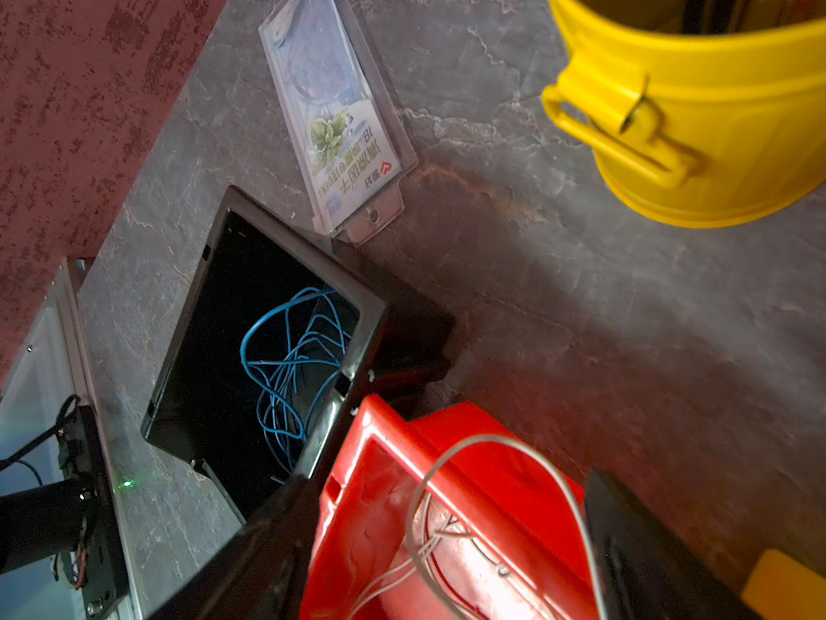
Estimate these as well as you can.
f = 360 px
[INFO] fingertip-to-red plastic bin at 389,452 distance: 0.04 m
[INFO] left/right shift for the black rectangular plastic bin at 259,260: left 0.11 m
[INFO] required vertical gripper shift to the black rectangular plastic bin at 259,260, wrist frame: up 0.01 m
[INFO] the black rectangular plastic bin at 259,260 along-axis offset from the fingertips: 0.13 m
